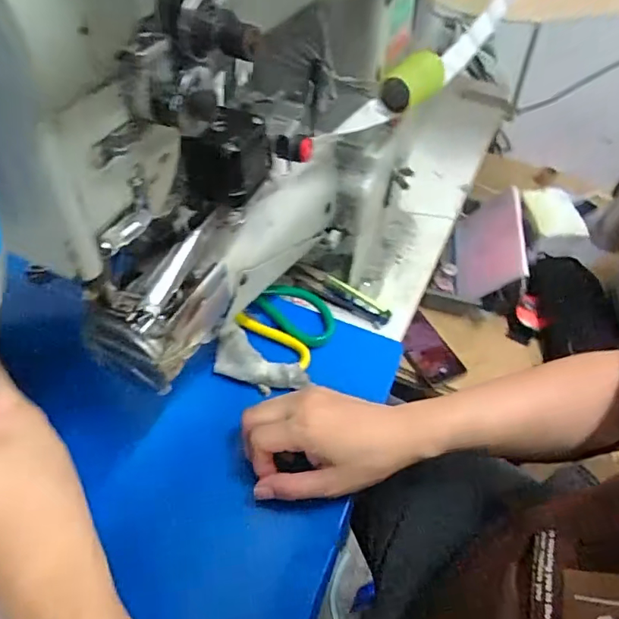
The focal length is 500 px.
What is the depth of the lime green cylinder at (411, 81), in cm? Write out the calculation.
Endpoints: (382, 102), (442, 60)
Physical size ≈ 6.7 cm
Size in the image = √((442 − 382)² + (102 − 60)²) = 73 px
Distance = focal length × physical size ÷ size in the image = 500 × 6.7 ÷ 73 = 45.9 cm
